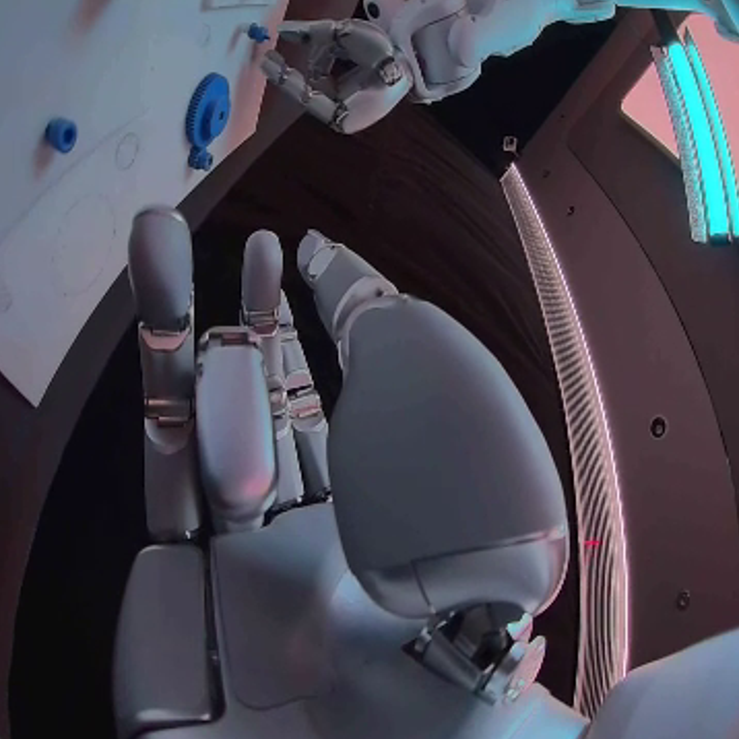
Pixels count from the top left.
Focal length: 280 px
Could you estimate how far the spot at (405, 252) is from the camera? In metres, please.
1.198
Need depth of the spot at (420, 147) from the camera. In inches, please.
70.9
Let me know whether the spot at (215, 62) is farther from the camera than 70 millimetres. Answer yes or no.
yes
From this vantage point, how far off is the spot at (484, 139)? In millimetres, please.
2485
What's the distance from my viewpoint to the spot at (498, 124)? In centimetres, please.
236.0
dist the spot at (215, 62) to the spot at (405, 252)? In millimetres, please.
1096
